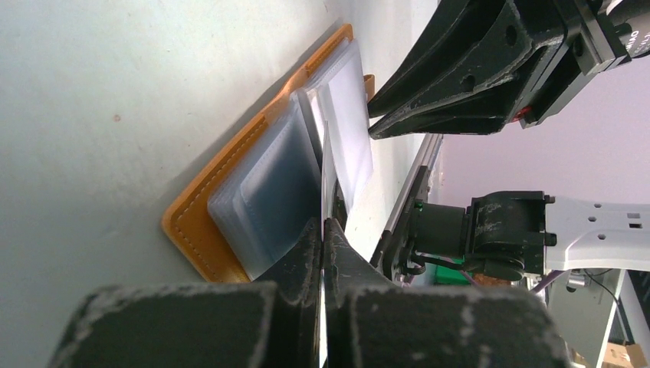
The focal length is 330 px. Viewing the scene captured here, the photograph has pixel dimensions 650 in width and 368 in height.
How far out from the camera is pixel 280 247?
13.4 centimetres

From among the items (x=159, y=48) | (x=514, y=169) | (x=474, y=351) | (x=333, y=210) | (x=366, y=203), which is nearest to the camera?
(x=474, y=351)

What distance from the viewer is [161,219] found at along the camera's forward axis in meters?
0.097

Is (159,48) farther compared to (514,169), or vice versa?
(514,169)

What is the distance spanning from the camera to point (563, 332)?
3.030 ft

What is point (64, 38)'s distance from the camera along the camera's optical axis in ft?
0.233

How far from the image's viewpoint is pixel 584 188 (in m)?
0.607

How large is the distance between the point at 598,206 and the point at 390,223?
0.198m

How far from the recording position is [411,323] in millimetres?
31

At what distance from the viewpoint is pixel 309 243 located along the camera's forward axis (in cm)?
10.8

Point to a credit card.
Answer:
[323,165]

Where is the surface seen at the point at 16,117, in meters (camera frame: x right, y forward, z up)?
(-0.062, 0.065, 0.013)

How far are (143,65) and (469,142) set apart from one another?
657 mm

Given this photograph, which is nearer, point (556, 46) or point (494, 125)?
point (556, 46)

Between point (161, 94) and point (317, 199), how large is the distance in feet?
0.292

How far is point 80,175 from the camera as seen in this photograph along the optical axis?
7.6 cm

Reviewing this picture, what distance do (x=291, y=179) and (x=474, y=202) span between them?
31.6 cm

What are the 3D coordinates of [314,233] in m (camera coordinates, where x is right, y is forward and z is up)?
(-0.004, 0.118, -0.017)
